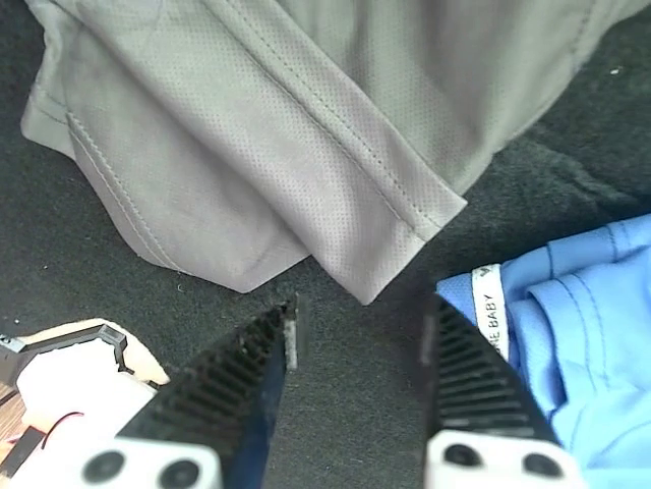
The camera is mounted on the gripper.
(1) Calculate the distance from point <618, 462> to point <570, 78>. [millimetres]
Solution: 172
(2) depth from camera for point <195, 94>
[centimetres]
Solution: 18.0
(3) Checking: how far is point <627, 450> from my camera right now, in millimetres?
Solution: 206
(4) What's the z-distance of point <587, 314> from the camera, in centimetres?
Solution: 17.0
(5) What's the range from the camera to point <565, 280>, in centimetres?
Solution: 17.4
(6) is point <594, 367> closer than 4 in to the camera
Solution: no
